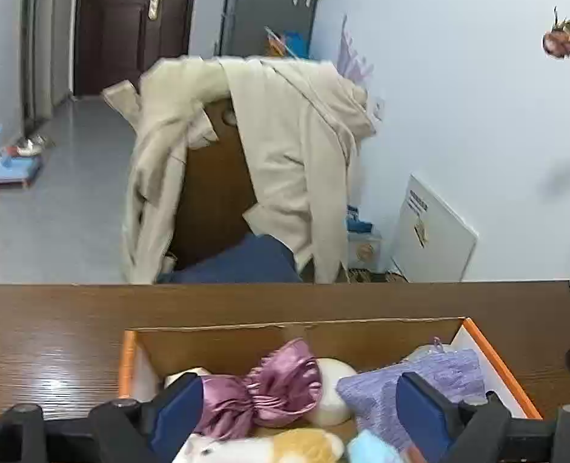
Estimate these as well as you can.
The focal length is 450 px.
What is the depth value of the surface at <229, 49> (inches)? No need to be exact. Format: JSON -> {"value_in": 108}
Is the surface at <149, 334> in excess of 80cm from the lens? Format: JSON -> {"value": false}
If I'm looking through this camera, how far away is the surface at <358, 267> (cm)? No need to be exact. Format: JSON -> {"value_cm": 164}
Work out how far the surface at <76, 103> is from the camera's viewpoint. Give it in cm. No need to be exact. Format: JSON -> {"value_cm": 401}
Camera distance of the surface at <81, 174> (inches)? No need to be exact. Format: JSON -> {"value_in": 103}
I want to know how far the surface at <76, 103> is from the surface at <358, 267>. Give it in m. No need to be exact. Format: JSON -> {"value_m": 3.62}
